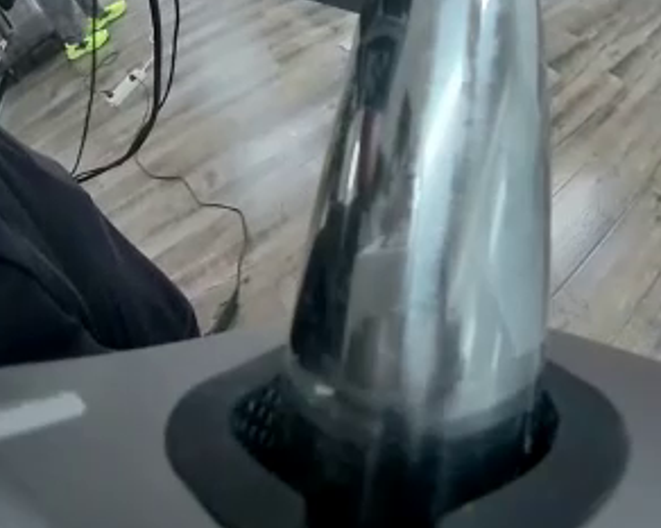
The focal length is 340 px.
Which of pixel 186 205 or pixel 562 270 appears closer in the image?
pixel 562 270

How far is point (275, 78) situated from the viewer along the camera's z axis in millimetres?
1277

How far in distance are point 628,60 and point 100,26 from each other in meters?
3.045

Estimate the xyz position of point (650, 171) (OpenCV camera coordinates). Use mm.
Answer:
(1041, -227, 804)

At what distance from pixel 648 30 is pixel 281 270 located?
1.955 meters

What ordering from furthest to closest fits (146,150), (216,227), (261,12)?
(261,12)
(146,150)
(216,227)

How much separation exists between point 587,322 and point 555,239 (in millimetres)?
246

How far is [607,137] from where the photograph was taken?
0.876m

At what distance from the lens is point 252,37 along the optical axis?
141.5 cm

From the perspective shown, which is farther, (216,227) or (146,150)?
(146,150)

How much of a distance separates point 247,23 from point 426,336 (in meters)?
1.893

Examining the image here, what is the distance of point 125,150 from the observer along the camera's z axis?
4.315 feet

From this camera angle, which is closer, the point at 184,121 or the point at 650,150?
the point at 650,150

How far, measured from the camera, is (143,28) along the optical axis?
165.0 centimetres

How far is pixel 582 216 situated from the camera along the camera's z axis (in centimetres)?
83.9

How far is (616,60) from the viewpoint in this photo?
0.943 metres

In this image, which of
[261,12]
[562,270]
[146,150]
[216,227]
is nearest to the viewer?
[562,270]

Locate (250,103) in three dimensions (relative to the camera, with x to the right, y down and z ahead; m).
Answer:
(-0.336, -0.601, 1.252)

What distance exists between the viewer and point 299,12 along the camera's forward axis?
1.425 metres

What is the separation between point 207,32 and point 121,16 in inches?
35.16

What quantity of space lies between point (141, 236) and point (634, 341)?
1470 millimetres

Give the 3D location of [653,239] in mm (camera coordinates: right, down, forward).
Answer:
(926, 1, 756)

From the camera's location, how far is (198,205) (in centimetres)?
112.8
